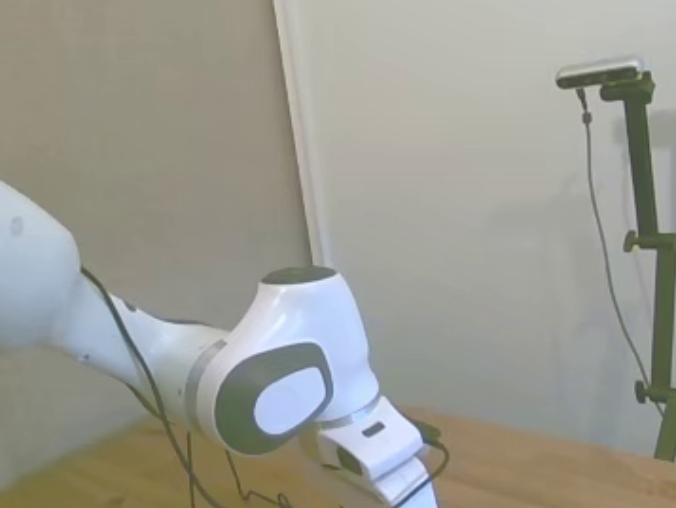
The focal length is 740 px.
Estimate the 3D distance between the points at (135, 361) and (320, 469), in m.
0.23
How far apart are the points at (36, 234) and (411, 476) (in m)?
0.36
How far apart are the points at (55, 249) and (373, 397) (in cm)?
31.8
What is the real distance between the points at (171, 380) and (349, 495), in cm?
21.3
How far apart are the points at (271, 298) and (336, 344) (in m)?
0.07
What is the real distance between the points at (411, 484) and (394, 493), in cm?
1.8
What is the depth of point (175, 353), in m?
0.65
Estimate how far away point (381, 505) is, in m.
0.67
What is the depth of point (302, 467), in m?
0.80
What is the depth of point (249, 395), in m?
0.58
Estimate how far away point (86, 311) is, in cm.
59.7
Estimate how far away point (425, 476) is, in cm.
65.4
